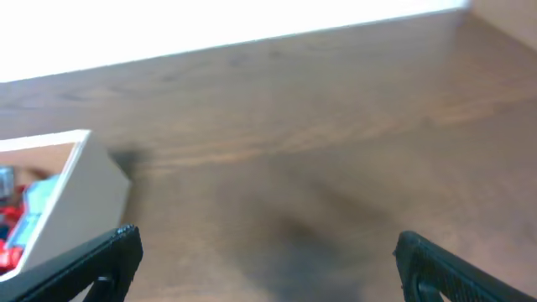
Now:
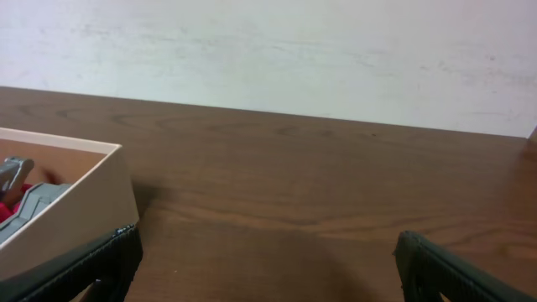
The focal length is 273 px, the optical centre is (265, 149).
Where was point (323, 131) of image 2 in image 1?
[273, 52]
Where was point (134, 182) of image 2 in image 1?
[113, 153]
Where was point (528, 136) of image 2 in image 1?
[461, 5]
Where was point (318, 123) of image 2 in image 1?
[267, 45]
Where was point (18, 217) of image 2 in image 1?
[29, 213]
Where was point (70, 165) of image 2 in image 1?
[49, 159]
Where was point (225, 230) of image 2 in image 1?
[204, 170]
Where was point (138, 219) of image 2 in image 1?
[128, 182]
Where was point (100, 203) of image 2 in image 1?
[91, 183]
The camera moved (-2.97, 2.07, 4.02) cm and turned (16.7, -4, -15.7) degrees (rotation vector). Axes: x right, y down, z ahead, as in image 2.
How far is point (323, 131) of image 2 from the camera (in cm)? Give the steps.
Match in image 1: (273, 52)
Lens distortion: small
Without the rotation = (273, 52) rotated by (-16.7, 4, 15.7) degrees = (305, 142)
Shift in x = 305 - 323 = -18 px
Pixels from centre = 305 - 265 = 40 px
Depth = (focal length * move right - pixels from centre * move ahead) / shift = (273 * (-2.97) - 40 * 4.02) / (-18) = (-810.81 - 160.8) / (-18) = -971.61 / (-18) = 54.0 cm
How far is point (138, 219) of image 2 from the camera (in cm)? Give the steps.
Match in image 1: (128, 182)
Lens distortion: small
Without the rotation = (128, 182) rotated by (-16.7, 4, 15.7) degrees = (129, 226)
Shift in x = 129 - 138 = -9 px, too small to triangulate
Depth by eye: about 31.5 cm
